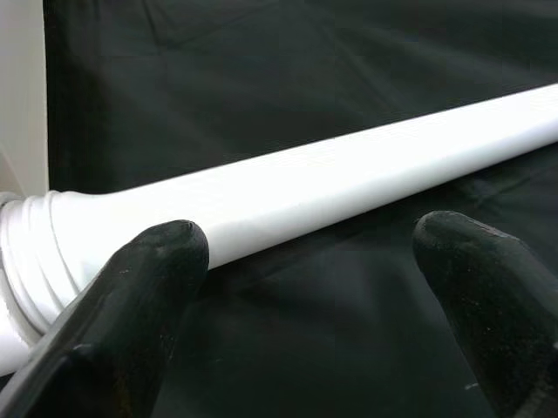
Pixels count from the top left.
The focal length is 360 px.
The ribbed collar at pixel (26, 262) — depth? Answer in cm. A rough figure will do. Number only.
10
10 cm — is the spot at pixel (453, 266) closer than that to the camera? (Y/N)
Y
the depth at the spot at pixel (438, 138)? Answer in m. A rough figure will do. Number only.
0.16
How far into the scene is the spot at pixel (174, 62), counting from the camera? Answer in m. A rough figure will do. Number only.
0.26
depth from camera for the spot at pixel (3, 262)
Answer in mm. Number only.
99
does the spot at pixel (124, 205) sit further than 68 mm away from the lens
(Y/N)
Y
